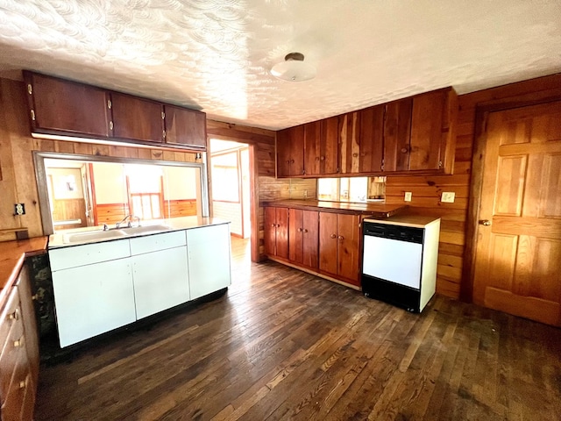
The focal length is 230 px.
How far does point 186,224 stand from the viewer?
2.64m

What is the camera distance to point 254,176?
3787 millimetres

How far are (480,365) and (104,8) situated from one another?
3.26 meters

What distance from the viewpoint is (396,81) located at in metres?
2.10

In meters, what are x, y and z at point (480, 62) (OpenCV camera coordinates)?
(1.55, -1.14, 1.79)

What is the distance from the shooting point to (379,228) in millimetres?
2529

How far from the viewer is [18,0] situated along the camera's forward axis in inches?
43.2

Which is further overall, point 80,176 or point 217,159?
point 217,159

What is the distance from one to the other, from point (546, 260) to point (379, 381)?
6.59 ft

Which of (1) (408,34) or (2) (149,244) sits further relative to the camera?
(2) (149,244)

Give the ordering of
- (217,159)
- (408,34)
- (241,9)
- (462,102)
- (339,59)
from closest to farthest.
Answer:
(241,9) → (408,34) → (339,59) → (462,102) → (217,159)

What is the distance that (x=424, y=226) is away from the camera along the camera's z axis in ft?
7.25

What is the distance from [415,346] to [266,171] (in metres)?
3.02

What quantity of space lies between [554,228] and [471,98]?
1457 mm

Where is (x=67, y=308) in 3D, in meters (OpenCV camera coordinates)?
(-1.66, 0.76, 1.81)

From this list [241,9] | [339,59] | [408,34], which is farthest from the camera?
[339,59]

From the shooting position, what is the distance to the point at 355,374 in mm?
1664

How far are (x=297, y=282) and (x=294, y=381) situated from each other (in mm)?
1581

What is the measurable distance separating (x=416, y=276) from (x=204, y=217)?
2.64 meters

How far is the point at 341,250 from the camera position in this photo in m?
2.99

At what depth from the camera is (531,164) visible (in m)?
2.18

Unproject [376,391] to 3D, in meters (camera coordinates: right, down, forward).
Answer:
(0.63, 1.19, 1.52)
